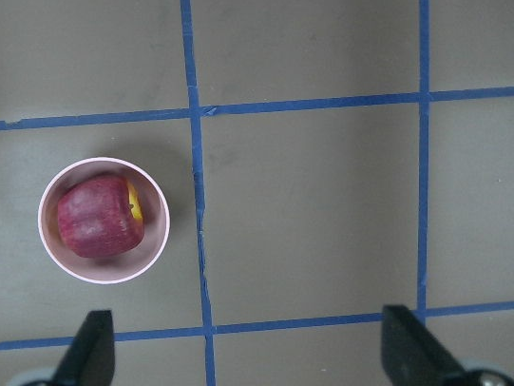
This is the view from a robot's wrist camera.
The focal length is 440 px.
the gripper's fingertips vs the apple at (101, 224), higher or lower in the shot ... lower
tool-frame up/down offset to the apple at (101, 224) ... down 2.5 cm
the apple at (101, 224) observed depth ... 39.3 cm
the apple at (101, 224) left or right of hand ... left
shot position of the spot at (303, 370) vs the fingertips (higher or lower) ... lower
